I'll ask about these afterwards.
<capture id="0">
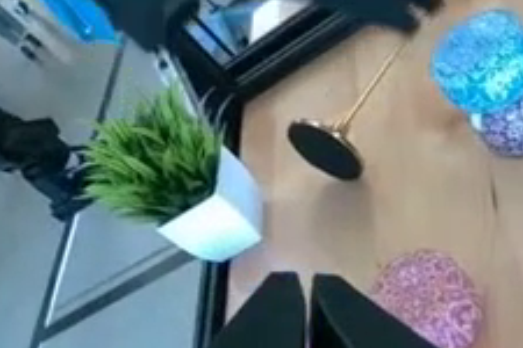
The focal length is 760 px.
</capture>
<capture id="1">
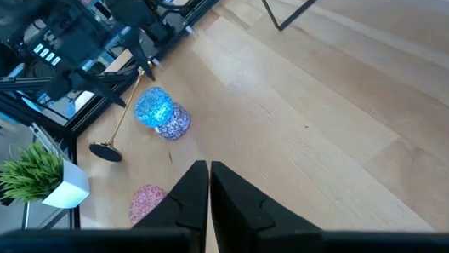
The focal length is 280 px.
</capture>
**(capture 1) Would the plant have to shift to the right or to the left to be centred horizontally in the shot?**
right

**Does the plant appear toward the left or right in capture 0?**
left

